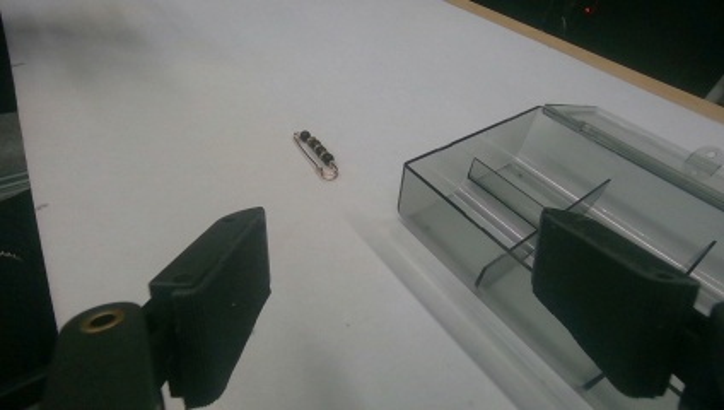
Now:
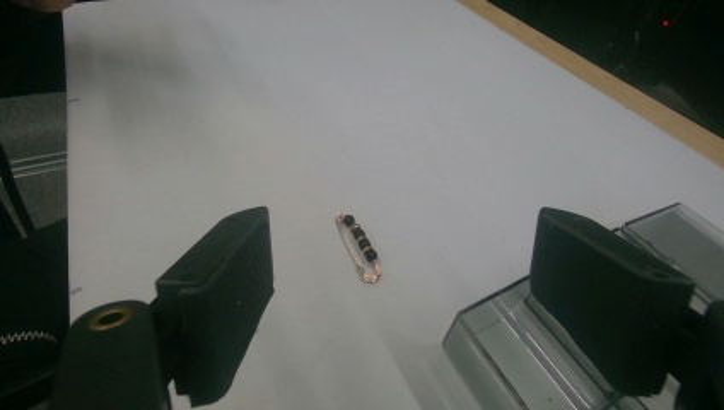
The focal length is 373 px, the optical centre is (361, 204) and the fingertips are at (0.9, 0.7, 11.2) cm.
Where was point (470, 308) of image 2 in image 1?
[416, 160]
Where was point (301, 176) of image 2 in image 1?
[257, 109]
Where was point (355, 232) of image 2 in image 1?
[311, 143]
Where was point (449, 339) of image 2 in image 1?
[402, 201]
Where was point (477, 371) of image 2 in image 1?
[433, 231]
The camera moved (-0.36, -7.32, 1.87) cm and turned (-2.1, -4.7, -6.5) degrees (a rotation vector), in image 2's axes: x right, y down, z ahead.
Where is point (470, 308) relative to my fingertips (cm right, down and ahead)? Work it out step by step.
Same point in image 1: (416, 160)
Lens distortion: small
Without the rotation = (416, 160) rotated by (2.1, 4.7, 6.5) degrees = (454, 154)
Shift in y = 154 − 308 = -154 px
Pixels from centre = 154 − 204 = -50 px
Depth = (focal length × move down − pixels from centre × move ahead) / shift = (373 × (-7.32) − (-50) × 1.87) / (-154) = (-2730.36 − (-93.5)) / (-154) = -2636.86 / (-154) = 17.1 cm
Right of the camera = (x − centre x) × depth / focal length = (470 − 361) × 17.1 / 373 = 5.0 cm
Down from the camera = (y − centre y) × depth / focal length = (308 − 204) × 17.1 / 373 = 4.8 cm
Offset = (right, down, depth) − fingertips = (5.0, 4.8, 17.1) − (0.9, 0.7, 11.2) = (4.1, 4.1, 5.9) cm
Between the fingers? no
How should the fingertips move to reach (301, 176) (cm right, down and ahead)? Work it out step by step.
Same point in image 1: (257, 109)
Lens distortion: small
Without the rotation = (257, 109) rotated by (2.1, 4.7, 6.5) degrees = (300, 87)
Shift in y = 87 − 176 = -89 px
Pixels from centre = 87 − 204 = -117 px
Depth = (focal length × move down − pixels from centre × move ahead) / shift = (373 × (-7.32) − (-117) × 1.87) / (-89) = (-2730.36 − (-218.79)) / (-89) = -2511.57 / (-89) = 28.2 cm
Right of the camera = (x − centre x) × depth / focal length = (301 − 361) × 28.2 / 373 = -4.5 cm
Down from the camera = (y − centre y) × depth / focal length = (176 − 204) × 28.2 / 373 = -2.1 cm
Offset = (right, down, depth) − fingertips = (-4.5, -2.1, 28.2) − (0.9, 0.7, 11.2) = (-5.4, -2.8, 17.0) cm
Between the fingers? no
